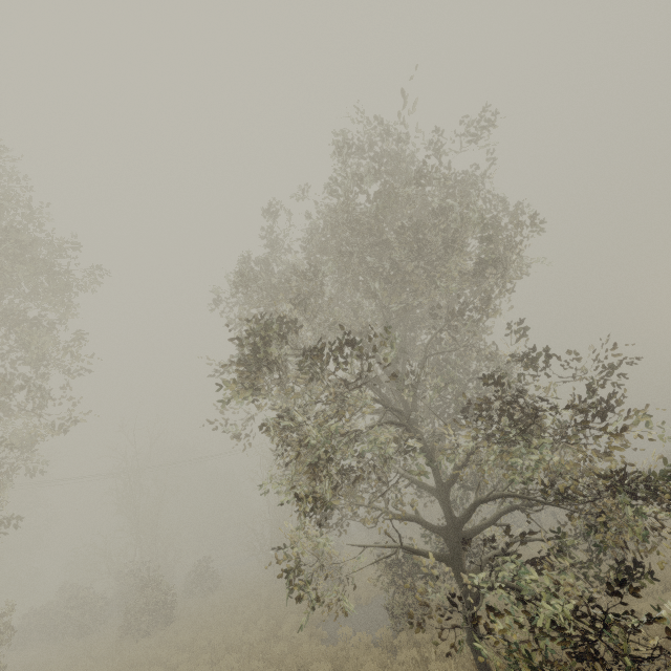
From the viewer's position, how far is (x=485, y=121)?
918 centimetres

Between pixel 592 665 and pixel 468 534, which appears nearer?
pixel 592 665

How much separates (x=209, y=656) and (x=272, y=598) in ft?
21.2

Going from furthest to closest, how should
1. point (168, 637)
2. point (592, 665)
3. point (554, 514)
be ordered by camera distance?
point (554, 514)
point (168, 637)
point (592, 665)

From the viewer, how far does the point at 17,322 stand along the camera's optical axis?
10961 millimetres

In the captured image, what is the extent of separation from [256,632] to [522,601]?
1522cm

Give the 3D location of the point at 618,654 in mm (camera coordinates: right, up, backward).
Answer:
(3961, -4475, -4703)

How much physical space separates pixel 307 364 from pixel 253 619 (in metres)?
18.8

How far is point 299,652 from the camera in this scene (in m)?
12.4

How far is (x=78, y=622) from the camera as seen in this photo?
21219mm

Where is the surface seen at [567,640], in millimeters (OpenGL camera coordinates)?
(3999, -5245, -5777)

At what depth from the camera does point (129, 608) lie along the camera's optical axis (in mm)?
19594

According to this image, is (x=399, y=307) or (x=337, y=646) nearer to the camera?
(x=399, y=307)

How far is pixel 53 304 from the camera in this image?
12.8 meters

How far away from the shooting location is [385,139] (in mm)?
9117

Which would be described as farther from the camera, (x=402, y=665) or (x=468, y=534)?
(x=402, y=665)

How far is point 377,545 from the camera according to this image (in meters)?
8.25

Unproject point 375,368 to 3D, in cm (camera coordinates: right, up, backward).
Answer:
(196, -160, -1627)

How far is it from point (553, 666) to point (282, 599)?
20.0m

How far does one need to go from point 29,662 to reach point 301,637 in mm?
17292

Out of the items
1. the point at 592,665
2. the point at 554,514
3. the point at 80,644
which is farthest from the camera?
the point at 554,514
